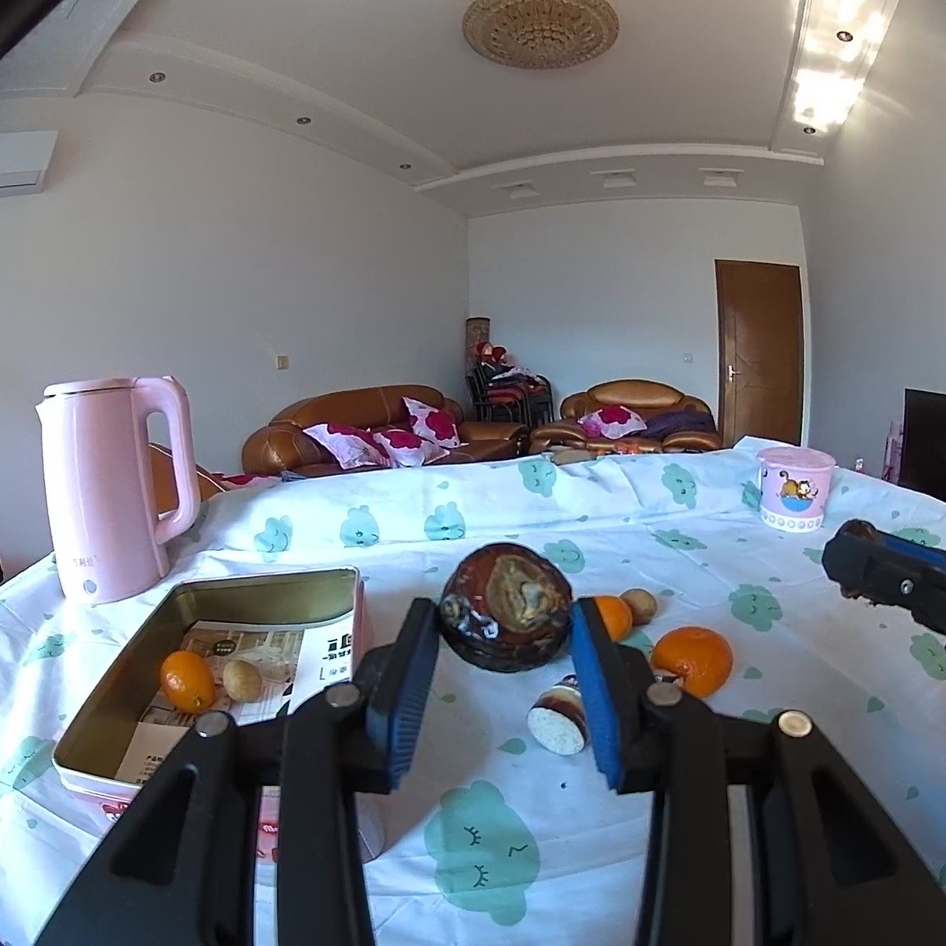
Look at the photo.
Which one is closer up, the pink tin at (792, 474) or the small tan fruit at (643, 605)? The small tan fruit
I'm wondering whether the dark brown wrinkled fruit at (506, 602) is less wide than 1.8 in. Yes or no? Yes
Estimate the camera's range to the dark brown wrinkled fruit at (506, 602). 4.3 in
